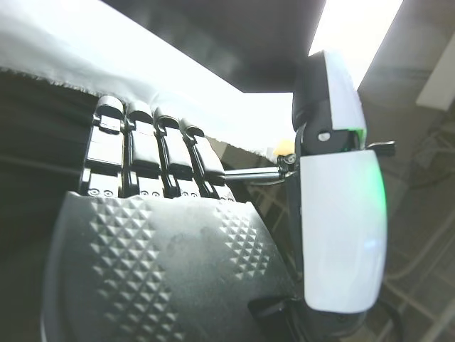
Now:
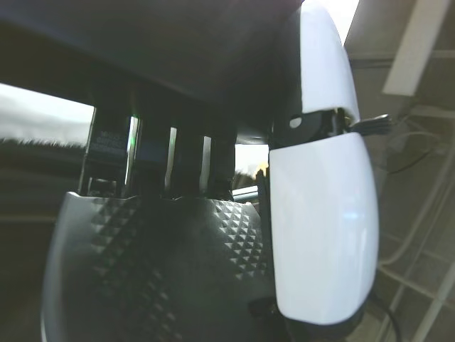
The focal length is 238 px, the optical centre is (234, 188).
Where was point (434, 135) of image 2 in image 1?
out of view
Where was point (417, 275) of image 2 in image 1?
[422, 295]
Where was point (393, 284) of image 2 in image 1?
[396, 300]
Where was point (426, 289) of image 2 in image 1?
[429, 311]
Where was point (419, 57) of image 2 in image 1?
out of view
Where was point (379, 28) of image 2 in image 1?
[422, 36]
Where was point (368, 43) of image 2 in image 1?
[408, 50]
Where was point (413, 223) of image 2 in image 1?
[426, 242]
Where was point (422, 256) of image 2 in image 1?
[430, 277]
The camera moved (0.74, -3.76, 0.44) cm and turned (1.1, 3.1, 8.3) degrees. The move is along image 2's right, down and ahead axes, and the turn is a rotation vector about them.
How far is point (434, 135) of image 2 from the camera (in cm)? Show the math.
Match in image 1: out of view, so can't triangulate
Depth: about 165.9 cm
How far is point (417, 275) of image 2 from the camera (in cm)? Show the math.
Match in image 1: (422, 295)
Lens distortion: too large to triangulate
Depth: about 176.3 cm
